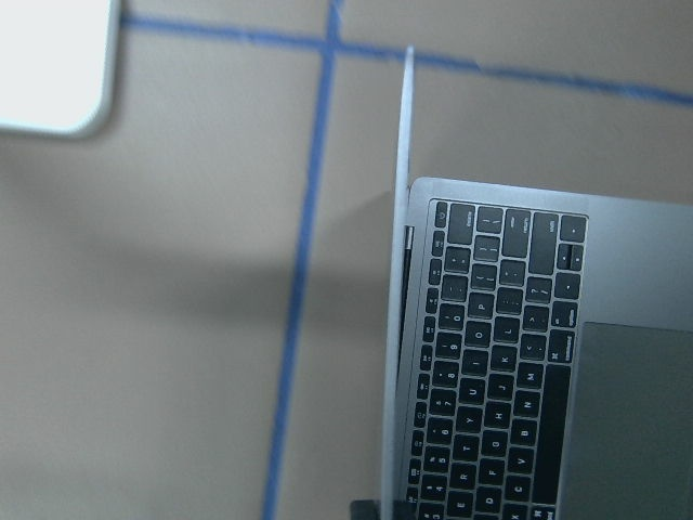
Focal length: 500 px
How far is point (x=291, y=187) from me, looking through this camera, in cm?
About 34.8 cm from the camera.
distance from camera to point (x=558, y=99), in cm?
Looks like 34.1 cm.
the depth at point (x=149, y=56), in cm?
I'd estimate 35.3 cm.
